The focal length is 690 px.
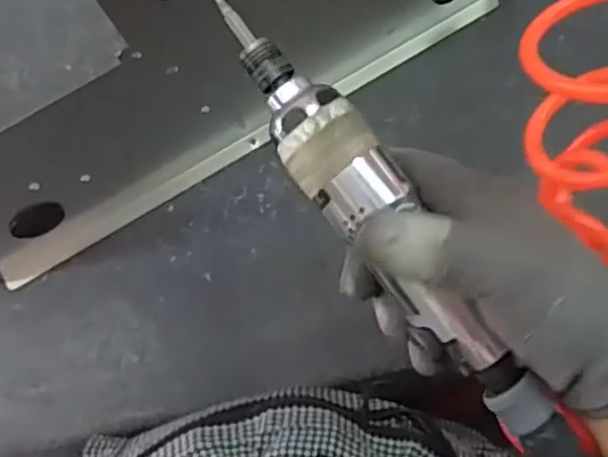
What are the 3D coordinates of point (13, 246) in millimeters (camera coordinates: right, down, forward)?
(-240, 14, 593)

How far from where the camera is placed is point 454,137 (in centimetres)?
57.3

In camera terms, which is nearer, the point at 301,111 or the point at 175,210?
the point at 301,111

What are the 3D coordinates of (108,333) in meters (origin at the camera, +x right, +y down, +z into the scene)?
(-0.154, 0.082, 0.565)

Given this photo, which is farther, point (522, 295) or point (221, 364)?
point (221, 364)

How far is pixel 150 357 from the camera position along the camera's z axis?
22.01 inches

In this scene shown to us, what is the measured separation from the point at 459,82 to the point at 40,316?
15.66 inches

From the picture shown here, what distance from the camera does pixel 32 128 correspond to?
0.598 metres

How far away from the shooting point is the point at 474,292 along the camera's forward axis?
0.269 metres

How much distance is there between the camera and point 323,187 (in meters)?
0.302

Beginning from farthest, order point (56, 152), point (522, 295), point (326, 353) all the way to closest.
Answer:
1. point (56, 152)
2. point (326, 353)
3. point (522, 295)

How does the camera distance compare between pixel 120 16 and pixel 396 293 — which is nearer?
pixel 396 293

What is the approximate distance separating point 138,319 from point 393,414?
0.235 metres

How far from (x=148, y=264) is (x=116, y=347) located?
68mm

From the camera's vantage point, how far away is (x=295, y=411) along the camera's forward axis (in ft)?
1.373

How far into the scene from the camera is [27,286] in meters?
0.582

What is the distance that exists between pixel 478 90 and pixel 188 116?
266 mm

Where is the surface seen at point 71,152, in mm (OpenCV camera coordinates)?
(-202, -68, 615)

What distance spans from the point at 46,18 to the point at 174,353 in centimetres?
32.1

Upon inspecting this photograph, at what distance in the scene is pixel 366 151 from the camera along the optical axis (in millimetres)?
301

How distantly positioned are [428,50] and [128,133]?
0.281 m

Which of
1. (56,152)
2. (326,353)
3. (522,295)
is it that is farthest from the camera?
(56,152)

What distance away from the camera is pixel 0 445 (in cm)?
55.4
